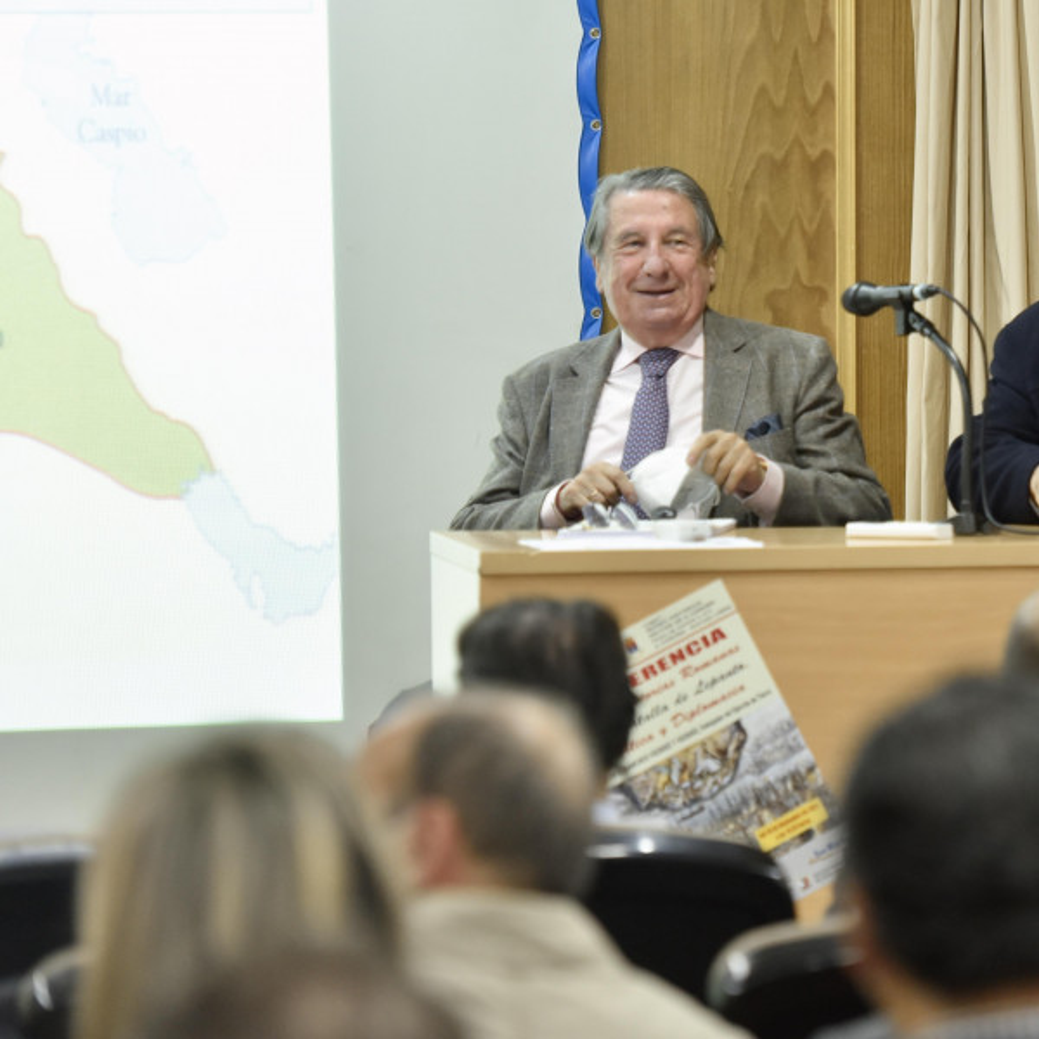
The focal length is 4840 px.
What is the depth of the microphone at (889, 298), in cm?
566.5
